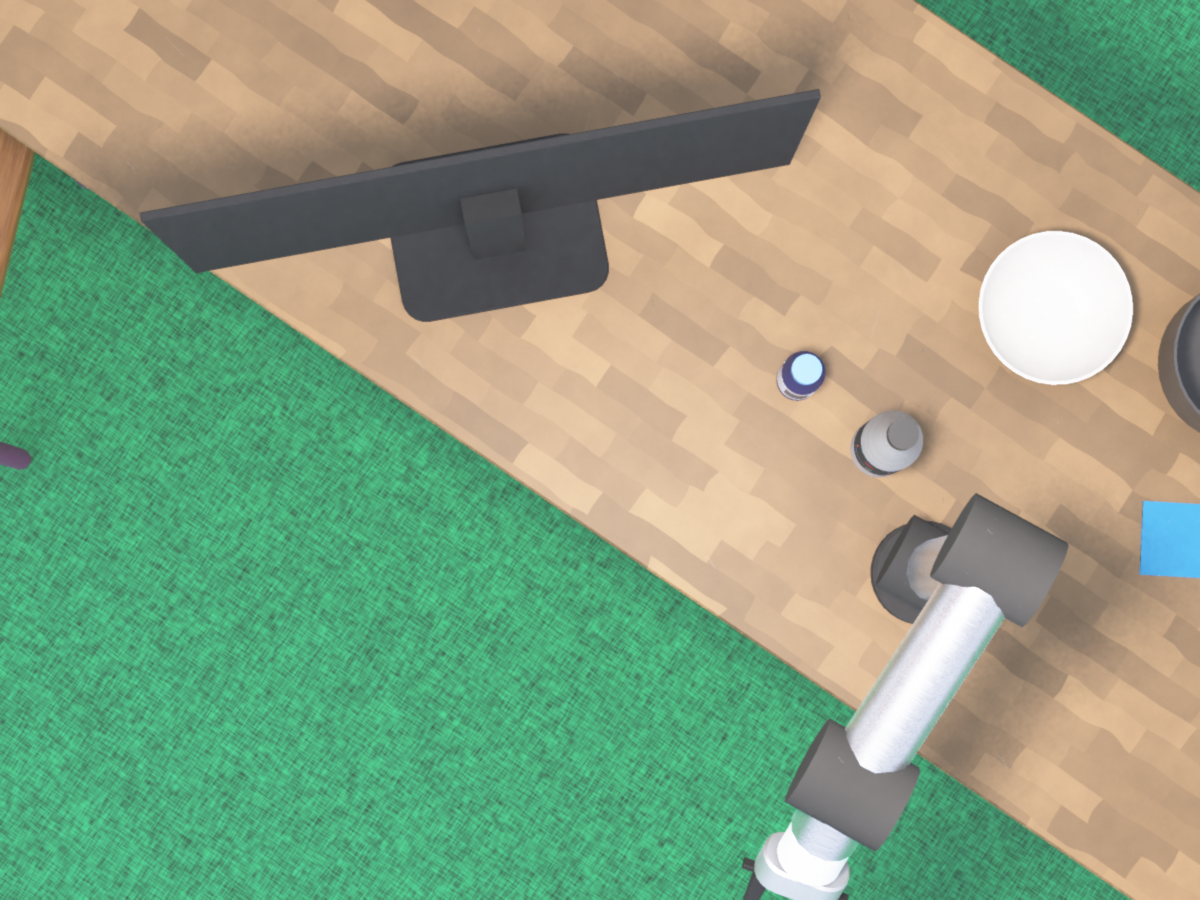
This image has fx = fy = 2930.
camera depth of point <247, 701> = 381 cm
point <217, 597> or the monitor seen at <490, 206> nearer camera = the monitor seen at <490, 206>
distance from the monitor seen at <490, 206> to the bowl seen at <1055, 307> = 65 cm
